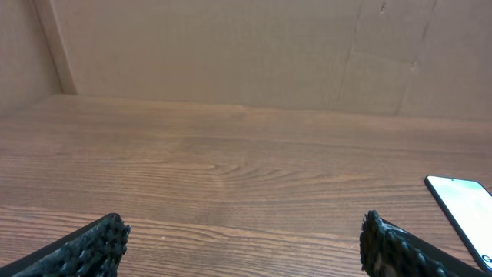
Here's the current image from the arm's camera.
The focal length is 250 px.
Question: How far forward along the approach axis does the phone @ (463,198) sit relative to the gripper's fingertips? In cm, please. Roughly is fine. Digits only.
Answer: 20

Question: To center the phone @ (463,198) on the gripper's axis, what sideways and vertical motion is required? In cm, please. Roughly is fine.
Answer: 30 to the right, then 15 down

